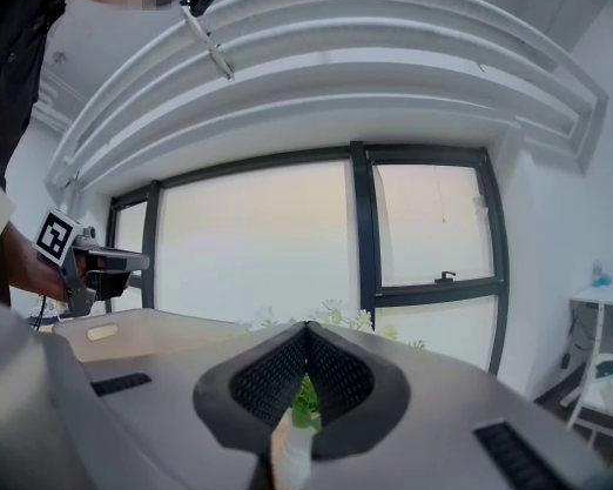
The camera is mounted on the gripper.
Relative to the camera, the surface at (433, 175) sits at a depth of 34.0 inches.
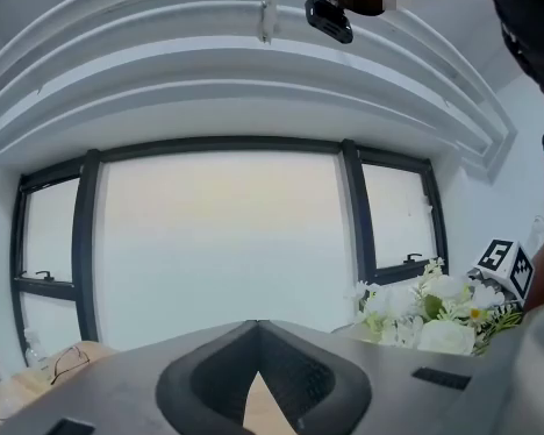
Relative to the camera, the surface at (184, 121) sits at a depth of 30.6 inches.
